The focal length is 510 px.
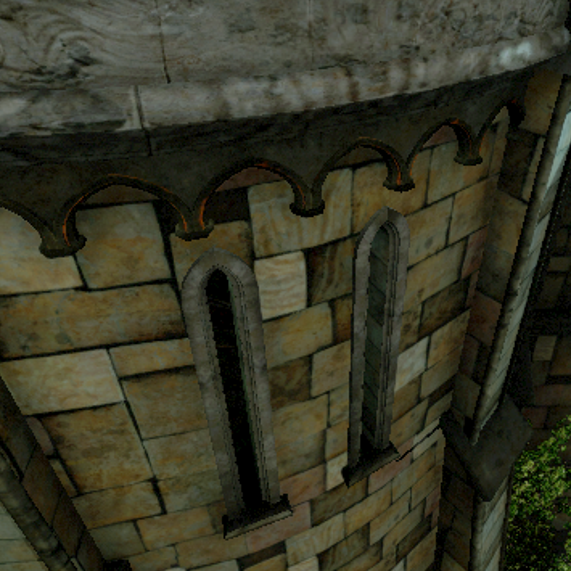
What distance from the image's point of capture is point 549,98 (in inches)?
117

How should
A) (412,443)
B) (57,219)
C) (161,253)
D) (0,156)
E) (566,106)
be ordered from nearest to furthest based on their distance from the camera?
(0,156)
(57,219)
(161,253)
(566,106)
(412,443)

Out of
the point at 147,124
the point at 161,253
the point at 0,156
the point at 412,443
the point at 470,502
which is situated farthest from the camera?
the point at 470,502

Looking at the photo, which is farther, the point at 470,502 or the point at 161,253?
the point at 470,502

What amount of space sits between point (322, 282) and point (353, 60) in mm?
1410

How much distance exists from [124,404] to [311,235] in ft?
5.06

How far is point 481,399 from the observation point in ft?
15.7

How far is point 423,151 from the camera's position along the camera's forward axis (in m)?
2.89

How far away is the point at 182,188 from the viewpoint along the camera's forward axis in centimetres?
243

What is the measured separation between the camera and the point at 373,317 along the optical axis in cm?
375

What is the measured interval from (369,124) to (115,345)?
1.83m

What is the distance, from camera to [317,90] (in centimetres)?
206

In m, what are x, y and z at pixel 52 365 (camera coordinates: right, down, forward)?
(-1.23, 0.41, 3.12)

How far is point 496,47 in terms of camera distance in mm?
2343

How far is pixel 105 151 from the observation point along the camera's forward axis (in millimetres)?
2240

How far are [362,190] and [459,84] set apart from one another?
0.78 meters

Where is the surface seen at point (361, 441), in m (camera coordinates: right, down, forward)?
(0.70, 1.35, 4.67)

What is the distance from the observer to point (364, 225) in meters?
3.00

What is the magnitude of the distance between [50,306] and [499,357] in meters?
3.49

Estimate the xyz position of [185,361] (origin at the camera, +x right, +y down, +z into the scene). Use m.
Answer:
(-0.55, 0.42, 3.22)

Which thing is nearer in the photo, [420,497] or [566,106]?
[566,106]

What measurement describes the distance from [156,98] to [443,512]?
236 inches

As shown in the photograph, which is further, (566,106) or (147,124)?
(566,106)
